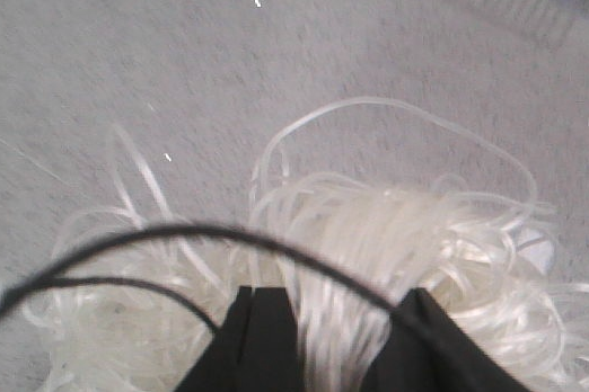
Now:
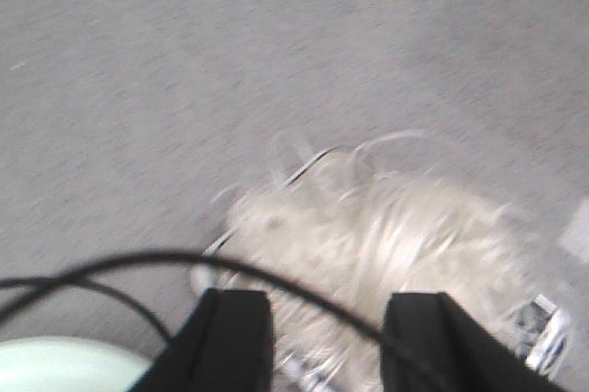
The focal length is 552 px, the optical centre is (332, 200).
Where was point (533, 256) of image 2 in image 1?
hidden
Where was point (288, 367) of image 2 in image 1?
out of view
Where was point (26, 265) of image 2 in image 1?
out of view
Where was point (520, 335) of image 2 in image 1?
out of view
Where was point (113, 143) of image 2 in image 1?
out of view
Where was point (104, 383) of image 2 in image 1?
out of view
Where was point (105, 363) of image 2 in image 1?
out of view
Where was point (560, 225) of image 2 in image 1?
hidden
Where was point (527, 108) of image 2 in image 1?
[425, 168]
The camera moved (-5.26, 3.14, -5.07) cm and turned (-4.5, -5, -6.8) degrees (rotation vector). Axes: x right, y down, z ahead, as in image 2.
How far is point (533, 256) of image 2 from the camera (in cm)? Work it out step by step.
In image 1: hidden, so can't triangulate
Depth by eye: about 40.7 cm
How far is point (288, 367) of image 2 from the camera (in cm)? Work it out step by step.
In image 1: out of view, so can't triangulate
Depth by eye: about 30.9 cm
